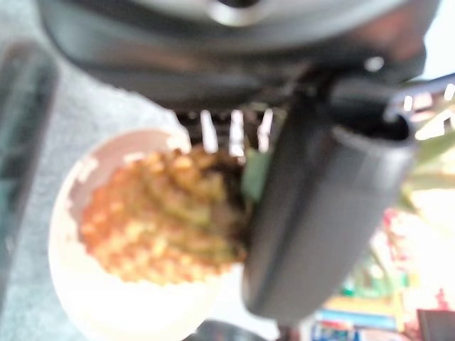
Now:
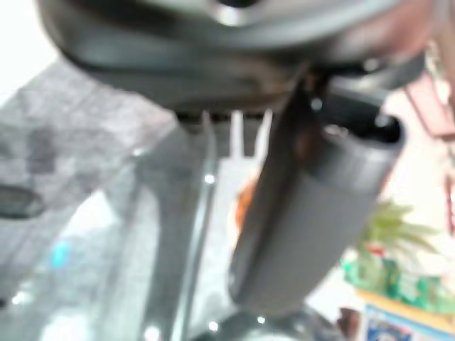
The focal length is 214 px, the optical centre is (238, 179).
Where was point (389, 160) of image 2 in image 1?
on the gripper
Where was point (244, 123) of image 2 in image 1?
moved
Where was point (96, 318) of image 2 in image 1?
out of view
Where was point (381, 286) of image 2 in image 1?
hidden
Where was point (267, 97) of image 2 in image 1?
on the gripper
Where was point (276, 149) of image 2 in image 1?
on the gripper
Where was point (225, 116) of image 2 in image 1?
on the gripper
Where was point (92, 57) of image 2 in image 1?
on the gripper
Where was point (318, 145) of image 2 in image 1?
on the gripper
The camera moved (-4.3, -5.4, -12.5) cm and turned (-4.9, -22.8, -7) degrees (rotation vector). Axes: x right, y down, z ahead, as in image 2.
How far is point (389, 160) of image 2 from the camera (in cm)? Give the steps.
Match in image 1: it moves with the camera, so can't triangulate
Estimated depth ≈ 4.8 cm
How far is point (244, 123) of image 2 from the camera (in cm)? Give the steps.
Match in image 1: it moved, so can't triangulate
Estimated depth ≈ 10.8 cm
